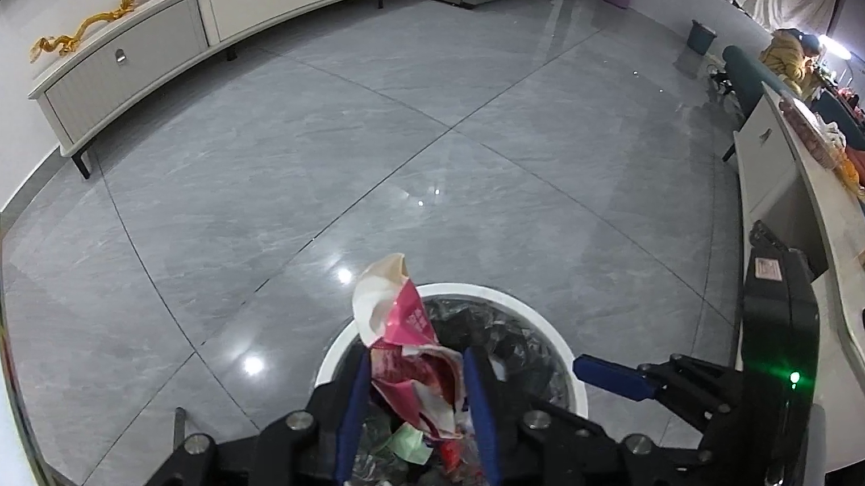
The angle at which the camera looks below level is 55 degrees.
